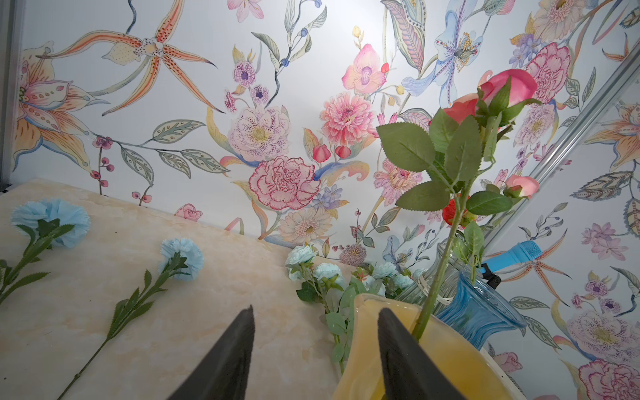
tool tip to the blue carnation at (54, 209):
15.4in
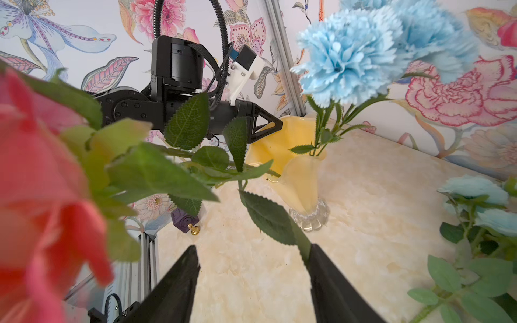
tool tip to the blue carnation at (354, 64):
5.1in
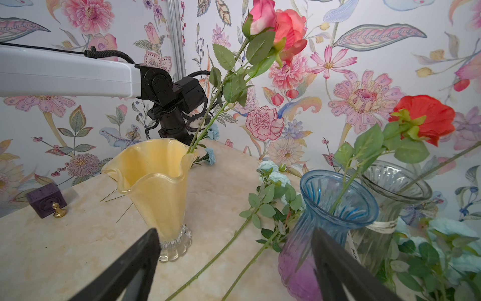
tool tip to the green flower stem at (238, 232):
14.4in
